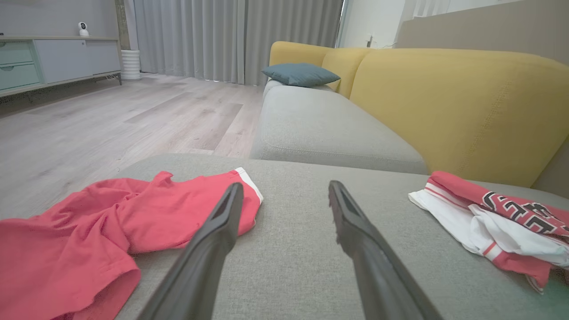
Q1. I'd like the distance from the camera to the shorts located at (89, 230). Measure in m. Answer in JSON.
A1. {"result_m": 0.212}

Q2. I'd like the distance from the camera to the blue pillow located at (300, 74). Measure in m. Answer in JSON.
A2. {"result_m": 1.607}

Q3. I'd like the distance from the camera to the spot at pixel (357, 141). Measure in m. Answer in JSON.
A3. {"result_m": 0.685}

Q4. I'd like the distance from the camera to the spot at pixel (374, 12). Measure in m. Answer in JSON.
A4. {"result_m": 2.021}

Q5. I'd like the distance from the camera to the spot at pixel (454, 71). Measure in m. Answer in JSON.
A5. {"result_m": 0.669}

Q6. I'd like the distance from the camera to the spot at pixel (115, 63). Measure in m. Answer in JSON.
A6. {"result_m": 2.313}

Q7. Find which of the spot at pixel (325, 143) and the spot at pixel (396, 78) lies farther from the camera. Answer in JSON.
A7. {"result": "spot at pixel (396, 78)"}

